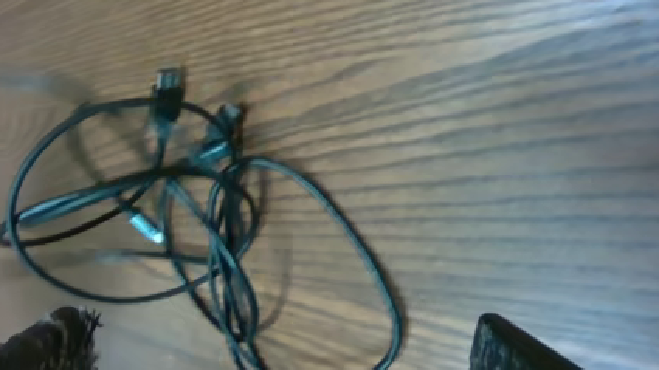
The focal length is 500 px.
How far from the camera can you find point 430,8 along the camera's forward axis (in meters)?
0.202

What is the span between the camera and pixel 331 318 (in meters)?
0.279

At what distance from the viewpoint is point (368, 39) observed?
0.723 feet

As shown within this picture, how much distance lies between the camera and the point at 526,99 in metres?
0.191

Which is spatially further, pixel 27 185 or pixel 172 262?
pixel 27 185

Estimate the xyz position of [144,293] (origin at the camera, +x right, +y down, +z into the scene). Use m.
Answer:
(-0.144, 0.085, 0.387)

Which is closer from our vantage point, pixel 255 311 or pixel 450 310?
pixel 450 310

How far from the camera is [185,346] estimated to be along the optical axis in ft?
1.223

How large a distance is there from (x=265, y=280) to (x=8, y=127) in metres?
0.341

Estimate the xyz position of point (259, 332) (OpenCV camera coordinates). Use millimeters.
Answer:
(-44, 92, 318)

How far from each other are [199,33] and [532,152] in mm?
188

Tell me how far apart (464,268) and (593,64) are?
97mm

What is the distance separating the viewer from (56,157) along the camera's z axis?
0.419 meters

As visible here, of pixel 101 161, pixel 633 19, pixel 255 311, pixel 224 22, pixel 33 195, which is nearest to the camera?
pixel 633 19

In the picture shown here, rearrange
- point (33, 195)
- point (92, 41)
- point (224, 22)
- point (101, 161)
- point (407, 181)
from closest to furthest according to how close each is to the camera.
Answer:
point (407, 181) < point (224, 22) < point (92, 41) < point (101, 161) < point (33, 195)

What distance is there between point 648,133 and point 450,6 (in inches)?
3.22

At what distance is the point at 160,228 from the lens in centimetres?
35.3

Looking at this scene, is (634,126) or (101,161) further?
(101,161)

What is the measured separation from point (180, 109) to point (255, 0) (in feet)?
0.299

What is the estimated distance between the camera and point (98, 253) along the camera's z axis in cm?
41.6

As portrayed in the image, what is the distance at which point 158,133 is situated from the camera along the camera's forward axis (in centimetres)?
32.4

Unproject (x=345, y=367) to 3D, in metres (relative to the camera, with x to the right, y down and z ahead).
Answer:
(0.008, 0.100, 0.283)

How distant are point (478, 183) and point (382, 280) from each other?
0.071m
